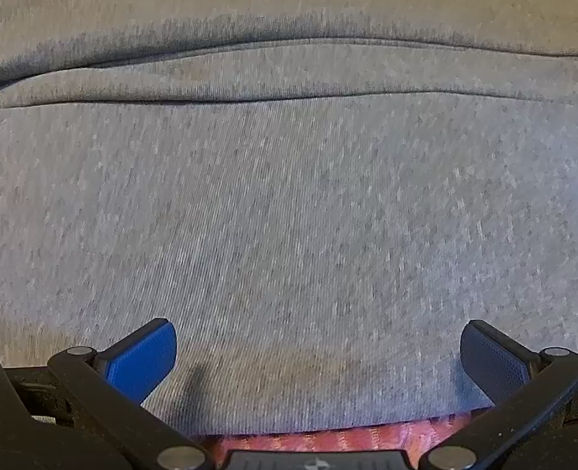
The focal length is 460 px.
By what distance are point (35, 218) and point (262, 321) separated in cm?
14.1

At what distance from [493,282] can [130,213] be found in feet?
0.570

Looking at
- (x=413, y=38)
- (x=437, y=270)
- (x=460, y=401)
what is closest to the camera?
(x=460, y=401)

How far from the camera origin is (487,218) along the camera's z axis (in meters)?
0.205

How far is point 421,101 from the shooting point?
0.849ft

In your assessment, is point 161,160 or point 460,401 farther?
point 161,160

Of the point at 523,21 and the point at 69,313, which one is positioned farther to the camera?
the point at 523,21

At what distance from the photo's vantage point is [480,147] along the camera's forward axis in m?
0.235

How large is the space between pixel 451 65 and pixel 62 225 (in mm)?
261

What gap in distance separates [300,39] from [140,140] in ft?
0.478

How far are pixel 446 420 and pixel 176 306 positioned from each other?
0.118 metres

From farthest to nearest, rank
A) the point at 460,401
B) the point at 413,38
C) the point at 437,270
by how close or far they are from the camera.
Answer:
the point at 413,38, the point at 437,270, the point at 460,401

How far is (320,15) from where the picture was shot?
31.8cm

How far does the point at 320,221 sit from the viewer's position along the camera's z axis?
21.0cm

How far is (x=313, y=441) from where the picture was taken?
15.8cm

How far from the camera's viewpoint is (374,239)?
7.96 inches

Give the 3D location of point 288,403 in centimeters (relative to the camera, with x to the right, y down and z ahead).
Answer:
(-0.1, 6.2, 16.2)

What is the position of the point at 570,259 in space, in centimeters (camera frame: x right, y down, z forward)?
(13.1, 1.2, 18.7)

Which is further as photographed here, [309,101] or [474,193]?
[309,101]

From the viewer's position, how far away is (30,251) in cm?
21.3

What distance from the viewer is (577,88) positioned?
26.8 centimetres

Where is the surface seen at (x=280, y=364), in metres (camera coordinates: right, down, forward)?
(-0.004, 0.049, 0.171)

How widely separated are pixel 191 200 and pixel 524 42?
277 millimetres
